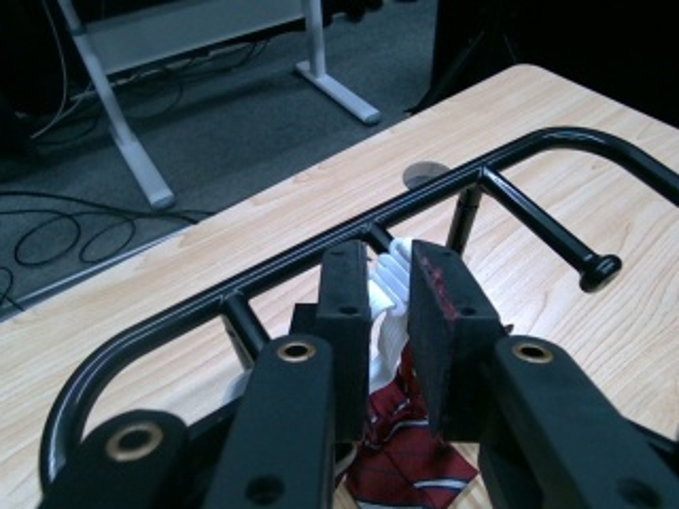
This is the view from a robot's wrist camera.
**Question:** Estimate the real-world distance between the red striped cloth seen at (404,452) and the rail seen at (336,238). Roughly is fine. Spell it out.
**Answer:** One hundred eighty-eight millimetres.

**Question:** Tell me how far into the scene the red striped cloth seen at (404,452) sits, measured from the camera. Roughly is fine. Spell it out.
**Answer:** Two hundred fifty-nine millimetres.

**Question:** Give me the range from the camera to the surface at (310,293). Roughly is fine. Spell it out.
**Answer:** Three hundred forty-nine millimetres.

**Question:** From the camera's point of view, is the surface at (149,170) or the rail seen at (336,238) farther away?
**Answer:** The surface at (149,170).

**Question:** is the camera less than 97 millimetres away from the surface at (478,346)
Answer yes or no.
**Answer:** Yes.

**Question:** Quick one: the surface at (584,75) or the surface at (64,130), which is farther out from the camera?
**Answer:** The surface at (64,130).

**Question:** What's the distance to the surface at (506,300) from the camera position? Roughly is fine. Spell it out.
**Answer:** Three hundred forty millimetres.

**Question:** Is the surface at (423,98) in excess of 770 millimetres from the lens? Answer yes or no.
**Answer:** Yes.

